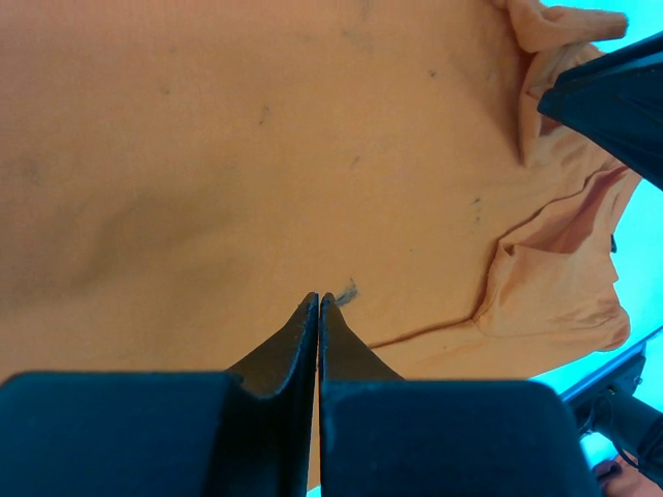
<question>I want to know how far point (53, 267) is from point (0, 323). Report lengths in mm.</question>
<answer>28</answer>
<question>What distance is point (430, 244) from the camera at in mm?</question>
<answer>261</answer>
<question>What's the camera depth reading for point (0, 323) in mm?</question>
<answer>152</answer>
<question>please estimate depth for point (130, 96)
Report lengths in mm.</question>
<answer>148</answer>
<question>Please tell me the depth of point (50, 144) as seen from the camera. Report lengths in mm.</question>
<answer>141</answer>
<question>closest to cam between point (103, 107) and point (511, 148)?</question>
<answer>point (103, 107)</answer>
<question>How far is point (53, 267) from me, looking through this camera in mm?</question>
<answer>154</answer>
